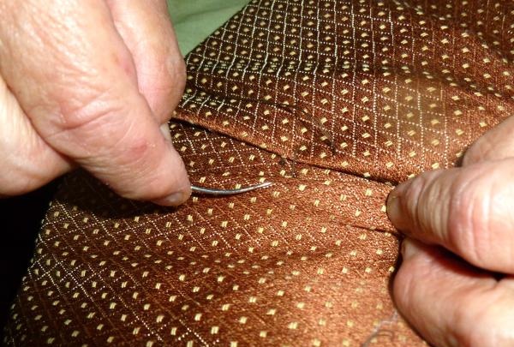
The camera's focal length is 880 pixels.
What's the z-distance of the metal needle located at 228,191 from the camera? (Unit: centimetres)
Roughly 19.6 centimeters.
How far would I have to move to get from the metal needle located at 228,191 to the point at 383,175 in a straight line? (Unit: centimetres)
Roughly 3.5 centimeters.
Find the depth of the point at 65,222. (Unit: centimetres)
Roughly 21.1 centimeters.
What's the distance to the point at 271,189 from the camera position? (Unit: centimetres)
Roughly 19.5 centimeters.
How far off is the point at 383,175 from whoever took this picture? (Unit: centimetres)
Roughly 18.9 centimeters.
